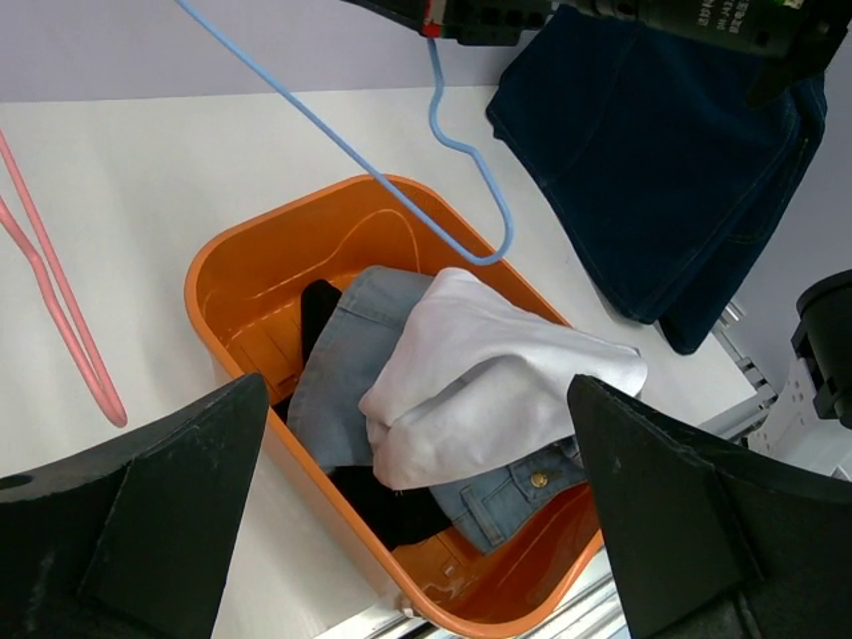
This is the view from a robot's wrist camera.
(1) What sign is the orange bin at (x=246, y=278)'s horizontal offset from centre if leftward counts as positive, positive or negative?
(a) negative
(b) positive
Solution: (b)
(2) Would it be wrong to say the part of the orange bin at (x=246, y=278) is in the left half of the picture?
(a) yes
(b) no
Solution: (b)
